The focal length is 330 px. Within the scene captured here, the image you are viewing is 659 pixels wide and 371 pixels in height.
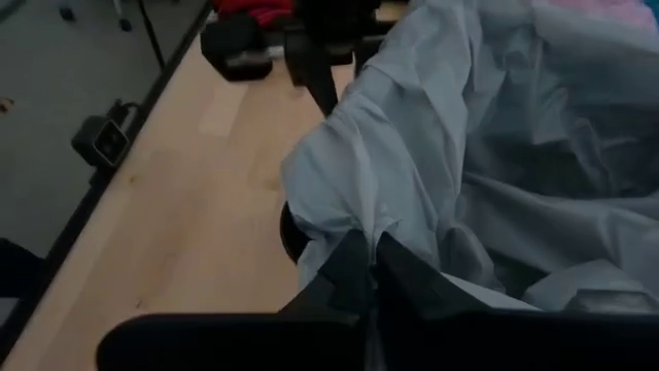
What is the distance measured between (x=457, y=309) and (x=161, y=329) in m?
0.046

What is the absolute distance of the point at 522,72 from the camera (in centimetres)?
19.8

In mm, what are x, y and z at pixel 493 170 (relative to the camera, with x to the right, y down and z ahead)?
(109, -12, 222)

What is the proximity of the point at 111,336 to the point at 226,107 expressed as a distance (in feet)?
1.809

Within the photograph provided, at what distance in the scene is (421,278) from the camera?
0.231ft

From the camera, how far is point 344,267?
0.250ft

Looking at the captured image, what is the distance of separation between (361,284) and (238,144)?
45.9cm

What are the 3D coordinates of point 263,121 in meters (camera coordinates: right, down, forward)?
(-0.107, -0.107, 0.529)

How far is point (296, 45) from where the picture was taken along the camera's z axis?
0.787 ft

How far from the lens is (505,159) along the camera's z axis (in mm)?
220

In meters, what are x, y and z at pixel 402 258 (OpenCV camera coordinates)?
(0.017, 0.017, 0.081)

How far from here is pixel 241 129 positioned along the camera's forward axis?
0.516 meters

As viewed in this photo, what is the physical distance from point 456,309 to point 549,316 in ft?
0.077

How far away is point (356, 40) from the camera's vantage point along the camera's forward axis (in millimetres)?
233

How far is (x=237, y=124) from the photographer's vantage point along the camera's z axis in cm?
52.2

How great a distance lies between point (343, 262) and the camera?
7.9 cm

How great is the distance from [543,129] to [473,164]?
0.151 ft
